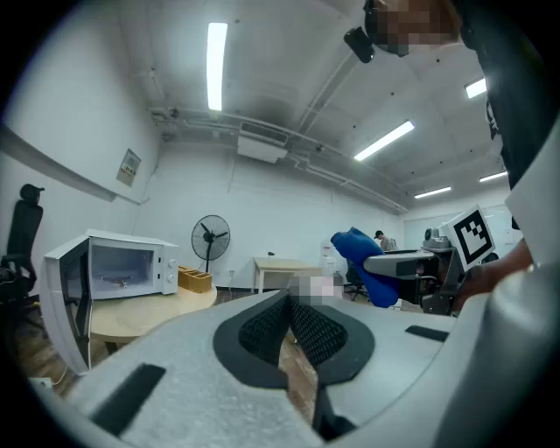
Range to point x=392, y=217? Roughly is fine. 4.5 m
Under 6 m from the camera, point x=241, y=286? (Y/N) Y
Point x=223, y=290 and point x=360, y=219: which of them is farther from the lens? Point x=360, y=219
